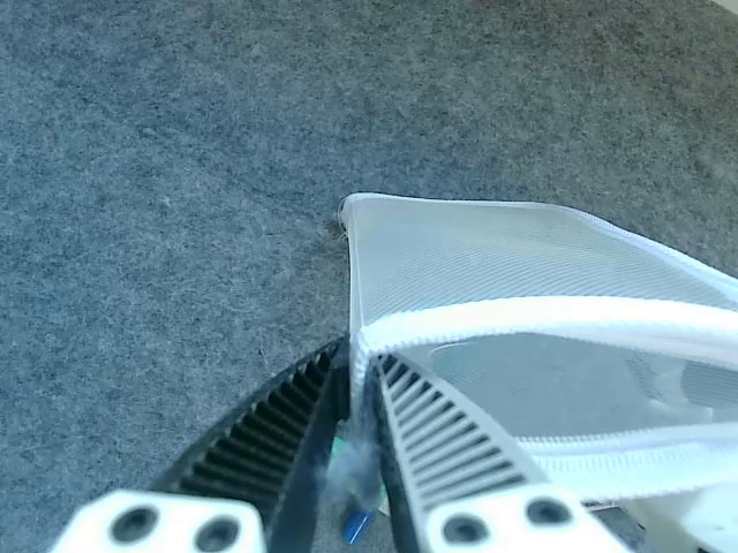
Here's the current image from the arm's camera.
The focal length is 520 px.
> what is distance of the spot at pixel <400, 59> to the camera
34.4 cm
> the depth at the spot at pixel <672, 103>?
36.5 cm
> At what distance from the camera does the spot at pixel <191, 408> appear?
28.2 cm
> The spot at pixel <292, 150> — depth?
32.1 cm
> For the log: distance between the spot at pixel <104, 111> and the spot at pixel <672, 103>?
37.4 cm
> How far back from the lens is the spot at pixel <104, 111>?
31.0 cm
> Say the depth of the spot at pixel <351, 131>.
32.9 cm
